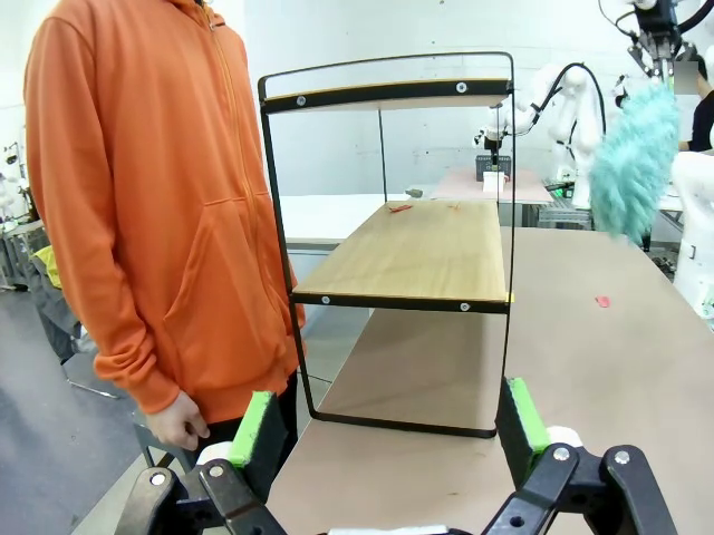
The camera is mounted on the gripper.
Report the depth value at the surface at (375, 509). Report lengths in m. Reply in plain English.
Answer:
The z-distance from the camera to the surface at (375, 509) is 0.323 m.
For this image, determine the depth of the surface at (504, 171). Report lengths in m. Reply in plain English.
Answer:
The range from the camera to the surface at (504, 171) is 1.904 m.
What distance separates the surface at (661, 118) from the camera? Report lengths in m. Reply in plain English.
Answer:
The z-distance from the camera to the surface at (661, 118) is 0.303 m.
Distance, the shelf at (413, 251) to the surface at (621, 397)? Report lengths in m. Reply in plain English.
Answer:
The Euclidean distance from the shelf at (413, 251) to the surface at (621, 397) measures 0.317 m.
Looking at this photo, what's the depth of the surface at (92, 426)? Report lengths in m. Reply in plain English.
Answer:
The estimated depth of the surface at (92, 426) from the camera is 1.567 m.
